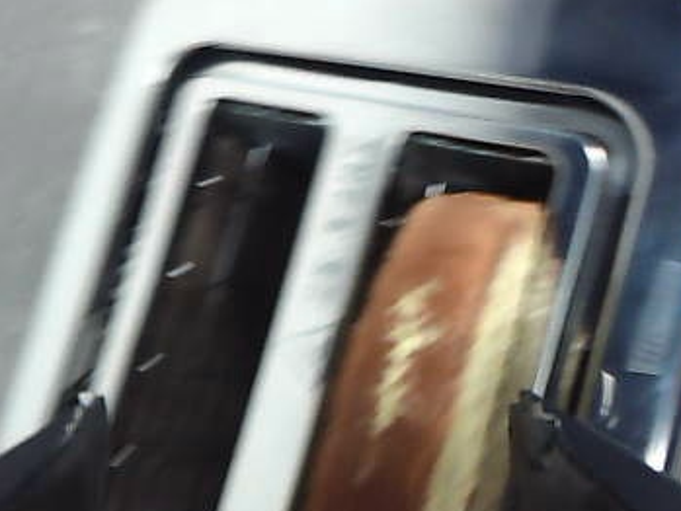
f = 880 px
Determine whether the spot at pixel (x=330, y=6) is positioned farther from the camera than the bread at (x=434, y=400). Reply YES or NO.
YES.
closest to cam between the spot at pixel (x=674, y=160) and the spot at pixel (x=186, y=359)?
spot at pixel (x=674, y=160)
Compute the depth of the spot at pixel (x=441, y=264) in camera coordinates. (Unit: centimetres) Just the number.
16.4
How far into the scene is the spot at pixel (x=553, y=324), counting from the camera, in centimetres? Just the number.
17.6
What's the distance to the spot at pixel (x=529, y=205) from the camera position, in centimetres? Just the number.
18.1
What distance is the spot at pixel (x=482, y=432) from the camera at, in centimetres? Just the number.
16.1
